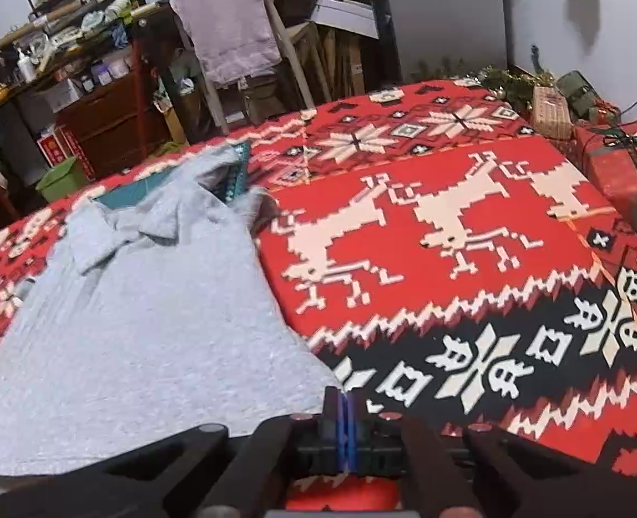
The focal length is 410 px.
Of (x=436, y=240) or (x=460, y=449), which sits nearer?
(x=460, y=449)

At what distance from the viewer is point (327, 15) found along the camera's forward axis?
59.03 inches

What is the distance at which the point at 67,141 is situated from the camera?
1.94 metres

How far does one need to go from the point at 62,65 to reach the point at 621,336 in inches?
88.38

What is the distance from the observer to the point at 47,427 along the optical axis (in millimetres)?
274

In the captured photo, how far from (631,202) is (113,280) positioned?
973 mm

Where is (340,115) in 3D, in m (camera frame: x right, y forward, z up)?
(0.030, 0.555, 0.204)

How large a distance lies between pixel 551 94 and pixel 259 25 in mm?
978

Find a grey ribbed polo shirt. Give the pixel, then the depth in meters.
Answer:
[135,331], 0.331 meters

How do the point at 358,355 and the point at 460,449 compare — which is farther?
the point at 358,355

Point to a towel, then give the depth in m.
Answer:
(229, 37), 1.181 m

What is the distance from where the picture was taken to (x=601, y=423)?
17.4 cm

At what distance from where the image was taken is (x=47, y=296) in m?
0.41

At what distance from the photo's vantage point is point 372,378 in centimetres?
24.6

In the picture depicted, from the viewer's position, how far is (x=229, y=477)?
2.53 inches

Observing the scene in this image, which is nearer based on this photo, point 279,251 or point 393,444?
point 393,444

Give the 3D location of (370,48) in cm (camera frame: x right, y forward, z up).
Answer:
(22.6, 169.7, 97.0)

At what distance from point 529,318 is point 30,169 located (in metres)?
2.98

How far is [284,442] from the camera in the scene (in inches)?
3.21
